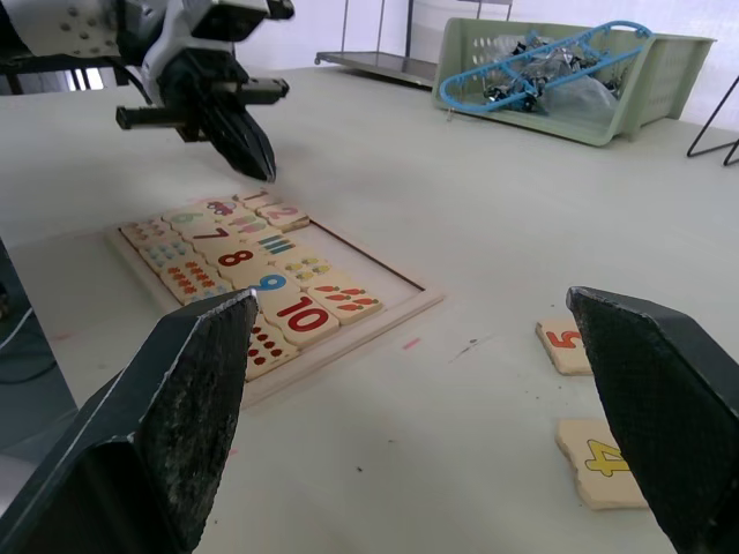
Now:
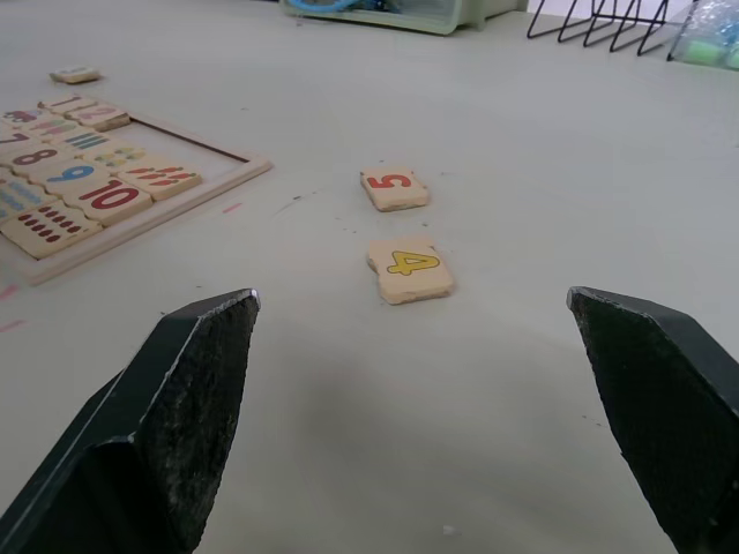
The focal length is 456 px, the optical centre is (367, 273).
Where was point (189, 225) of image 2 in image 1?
[375, 361]
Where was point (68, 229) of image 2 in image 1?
[272, 351]
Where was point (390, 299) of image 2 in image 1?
[592, 504]
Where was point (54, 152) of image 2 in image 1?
[251, 255]
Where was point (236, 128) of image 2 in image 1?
[405, 244]
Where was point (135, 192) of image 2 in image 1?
[325, 314]
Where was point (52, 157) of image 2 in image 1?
[249, 260]
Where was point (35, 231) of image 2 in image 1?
hidden
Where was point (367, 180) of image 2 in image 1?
[546, 334]
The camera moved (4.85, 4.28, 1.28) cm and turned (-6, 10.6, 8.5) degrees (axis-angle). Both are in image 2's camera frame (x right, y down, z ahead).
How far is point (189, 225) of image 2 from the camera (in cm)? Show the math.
Same point in image 1: (375, 361)
Lens distortion: small
With the camera's turn undone = (375, 361) rotated by (6, -10.6, -8.5) degrees = (300, 317)
Disparity in x = 300 - 189 = 111 px
Pixels from centre = 300 - 367 = -67 px
Depth = (focal length * move right - pixels from centre * move ahead) / disparity = (456 * 4.85 - (-67) * 1.28) / 111 = (2211.6 - (-85.76)) / 111 = 2297.36 / 111 = 20.7 cm
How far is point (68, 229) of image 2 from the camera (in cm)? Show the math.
Same point in image 1: (272, 351)
Lens distortion: small
With the camera's turn undone = (272, 351) rotated by (6, -10.6, -8.5) degrees = (192, 326)
Disparity in x = 192 - 68 = 124 px
Pixels from centre = 192 - 367 = -175 px
Depth = (focal length * move right - pixels from centre * move ahead) / disparity = (456 * 4.85 - (-175) * 1.28) / 124 = (2211.6 - (-224)) / 124 = 2435.6 / 124 = 19.6 cm
